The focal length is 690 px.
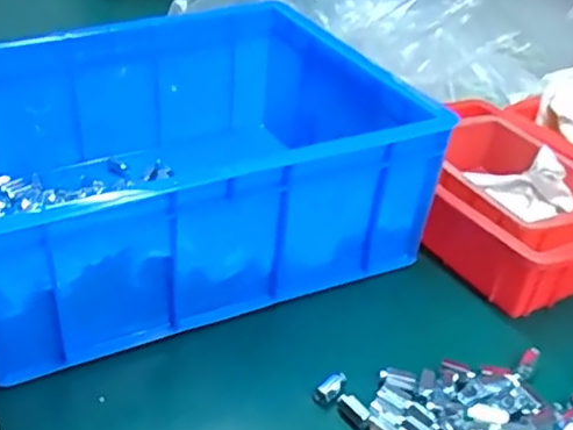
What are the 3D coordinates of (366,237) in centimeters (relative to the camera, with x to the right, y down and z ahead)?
(5.6, 1.7, 50.7)

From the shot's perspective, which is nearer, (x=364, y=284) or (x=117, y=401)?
(x=117, y=401)

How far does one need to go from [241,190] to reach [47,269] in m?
0.13

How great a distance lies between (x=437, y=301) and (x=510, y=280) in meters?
0.05

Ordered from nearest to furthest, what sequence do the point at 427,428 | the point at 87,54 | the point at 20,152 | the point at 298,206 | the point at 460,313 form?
1. the point at 427,428
2. the point at 298,206
3. the point at 460,313
4. the point at 87,54
5. the point at 20,152

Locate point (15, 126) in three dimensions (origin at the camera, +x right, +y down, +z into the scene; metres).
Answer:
(-0.250, -0.083, 0.611)

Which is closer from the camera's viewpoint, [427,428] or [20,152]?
[427,428]

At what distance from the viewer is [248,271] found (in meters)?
0.47

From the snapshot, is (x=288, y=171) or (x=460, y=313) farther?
(x=460, y=313)

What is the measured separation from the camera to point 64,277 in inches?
15.62

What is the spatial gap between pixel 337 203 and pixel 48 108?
11.77 inches

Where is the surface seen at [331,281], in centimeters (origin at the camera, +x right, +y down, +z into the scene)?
(3.2, 4.9, 51.0)

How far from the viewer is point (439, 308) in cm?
50.3

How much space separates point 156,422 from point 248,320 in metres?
0.10

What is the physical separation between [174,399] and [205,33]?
1.124ft

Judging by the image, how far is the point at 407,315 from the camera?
49.3cm

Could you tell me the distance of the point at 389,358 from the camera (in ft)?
1.49

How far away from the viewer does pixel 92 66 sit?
588 millimetres

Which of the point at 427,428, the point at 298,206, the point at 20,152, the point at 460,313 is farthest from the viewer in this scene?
the point at 20,152

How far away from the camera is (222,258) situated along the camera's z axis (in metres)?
0.45

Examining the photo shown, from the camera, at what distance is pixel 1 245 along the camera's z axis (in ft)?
1.17

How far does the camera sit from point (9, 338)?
400 mm

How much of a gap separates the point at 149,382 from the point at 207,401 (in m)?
0.04
